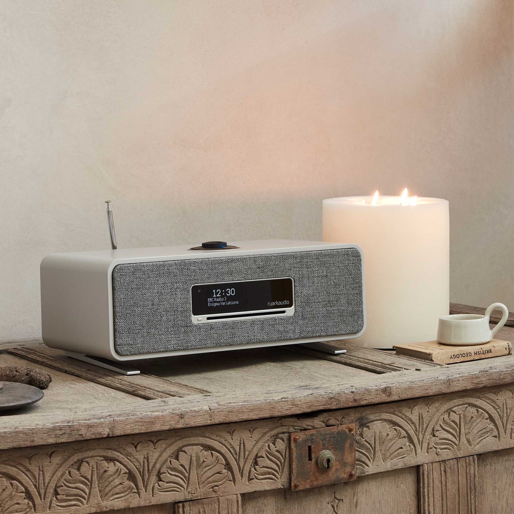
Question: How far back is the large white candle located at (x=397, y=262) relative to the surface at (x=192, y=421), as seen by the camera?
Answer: 0.35 m

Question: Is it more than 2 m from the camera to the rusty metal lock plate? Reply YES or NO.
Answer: NO

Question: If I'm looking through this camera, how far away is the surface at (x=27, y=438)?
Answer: 1.26 m

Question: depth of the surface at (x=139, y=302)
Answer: 1.47 m

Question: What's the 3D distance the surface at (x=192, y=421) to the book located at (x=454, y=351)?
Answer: 0.44 m

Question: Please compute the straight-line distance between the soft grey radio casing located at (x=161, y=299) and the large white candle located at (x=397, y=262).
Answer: 0.41 m

